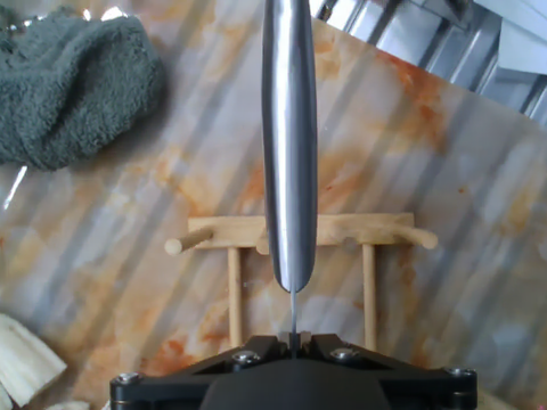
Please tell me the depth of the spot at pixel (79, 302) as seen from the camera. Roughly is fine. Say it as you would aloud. Three hundred seventy-five millimetres
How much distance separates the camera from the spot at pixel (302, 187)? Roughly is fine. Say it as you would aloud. One hundred fifty-four millimetres
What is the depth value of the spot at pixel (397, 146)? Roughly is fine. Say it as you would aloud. Three hundred sixty-four millimetres
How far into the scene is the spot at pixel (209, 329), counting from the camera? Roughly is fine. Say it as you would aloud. Three hundred seventy-three millimetres
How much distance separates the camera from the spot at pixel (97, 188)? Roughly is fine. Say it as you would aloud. Three hundred seventy-two millimetres
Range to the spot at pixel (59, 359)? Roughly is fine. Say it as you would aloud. Three hundred sixty-four millimetres
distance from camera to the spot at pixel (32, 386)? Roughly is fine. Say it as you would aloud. Three hundred fifty-three millimetres
